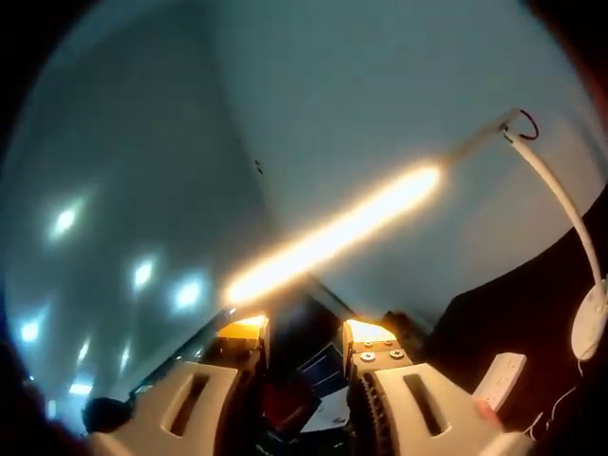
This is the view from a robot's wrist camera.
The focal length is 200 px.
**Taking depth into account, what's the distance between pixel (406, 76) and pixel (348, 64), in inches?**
8.4 inches

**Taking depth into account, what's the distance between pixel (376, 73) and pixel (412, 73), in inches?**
4.9 inches

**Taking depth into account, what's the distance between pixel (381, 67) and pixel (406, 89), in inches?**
4.0 inches

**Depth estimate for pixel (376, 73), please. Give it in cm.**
45.9 centimetres

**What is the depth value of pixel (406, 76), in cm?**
39.9 centimetres

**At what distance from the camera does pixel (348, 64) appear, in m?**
0.498 metres

